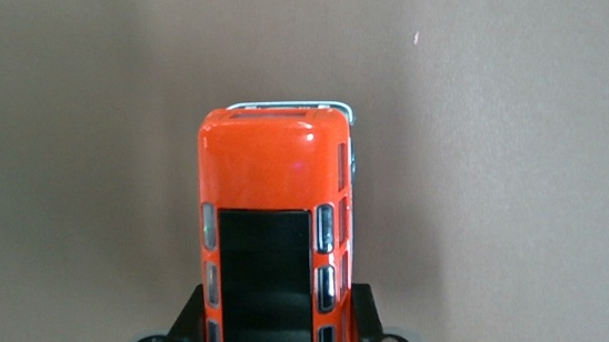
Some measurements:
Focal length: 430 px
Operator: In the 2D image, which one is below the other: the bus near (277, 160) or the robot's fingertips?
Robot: the robot's fingertips
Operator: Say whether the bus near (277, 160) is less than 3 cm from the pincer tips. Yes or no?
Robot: no
